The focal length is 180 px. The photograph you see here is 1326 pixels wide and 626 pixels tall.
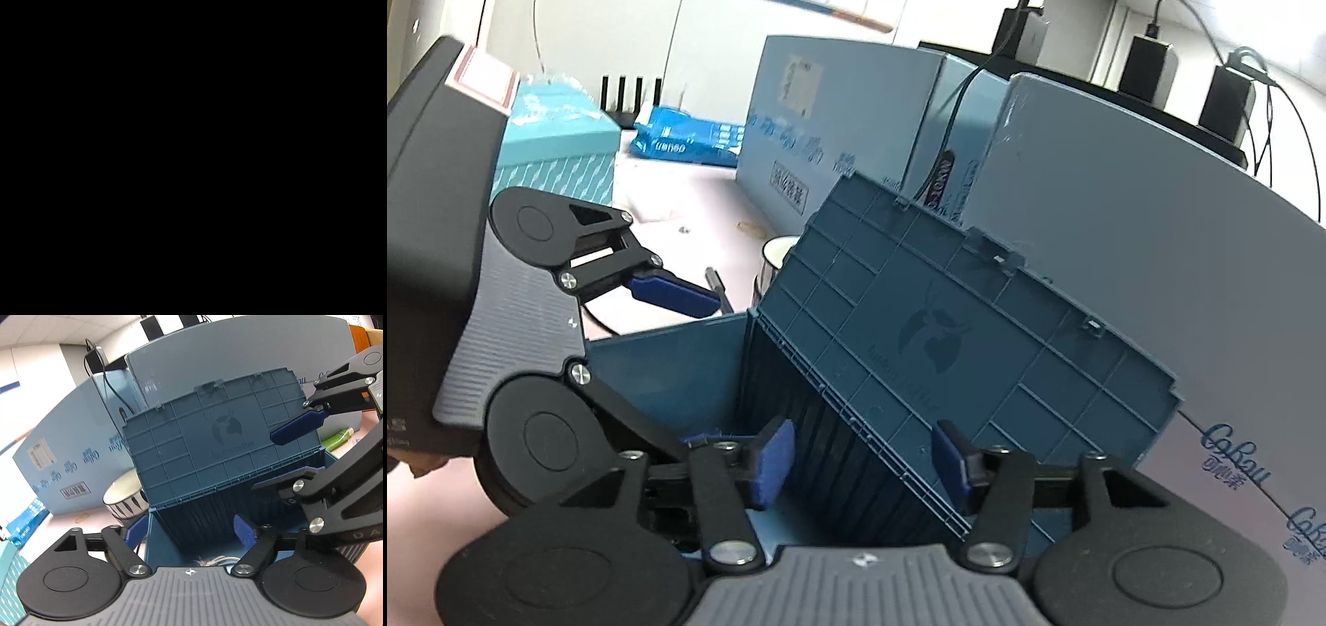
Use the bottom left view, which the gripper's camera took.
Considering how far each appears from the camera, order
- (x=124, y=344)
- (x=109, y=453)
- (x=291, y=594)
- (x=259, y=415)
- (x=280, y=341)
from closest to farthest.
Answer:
(x=291, y=594) < (x=259, y=415) < (x=280, y=341) < (x=109, y=453) < (x=124, y=344)

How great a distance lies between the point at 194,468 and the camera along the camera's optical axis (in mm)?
180

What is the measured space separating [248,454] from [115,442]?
25.0 centimetres

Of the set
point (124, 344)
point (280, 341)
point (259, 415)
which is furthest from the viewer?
point (124, 344)

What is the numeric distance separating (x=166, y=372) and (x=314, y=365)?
268 mm

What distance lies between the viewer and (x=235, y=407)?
0.169m

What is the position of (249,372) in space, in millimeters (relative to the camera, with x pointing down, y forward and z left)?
(-167, 244, -96)

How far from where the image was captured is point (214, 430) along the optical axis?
17.4cm

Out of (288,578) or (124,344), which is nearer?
(288,578)

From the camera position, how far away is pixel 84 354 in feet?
8.849

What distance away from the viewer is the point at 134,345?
3010 millimetres

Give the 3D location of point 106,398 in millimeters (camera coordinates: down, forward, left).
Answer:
(-139, 273, 151)

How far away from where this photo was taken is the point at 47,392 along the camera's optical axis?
174.7 cm

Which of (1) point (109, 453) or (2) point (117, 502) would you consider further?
(1) point (109, 453)

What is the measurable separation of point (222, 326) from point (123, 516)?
0.342 metres

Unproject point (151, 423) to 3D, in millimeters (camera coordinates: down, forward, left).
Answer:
(-55, 178, 41)

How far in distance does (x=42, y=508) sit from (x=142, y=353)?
0.688m

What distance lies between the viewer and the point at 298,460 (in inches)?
6.59

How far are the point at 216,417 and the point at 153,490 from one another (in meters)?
0.099

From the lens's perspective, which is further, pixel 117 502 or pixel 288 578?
pixel 117 502

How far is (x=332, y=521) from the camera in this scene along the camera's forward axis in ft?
0.168

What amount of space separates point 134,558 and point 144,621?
37mm

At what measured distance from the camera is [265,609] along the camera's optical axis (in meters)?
0.034
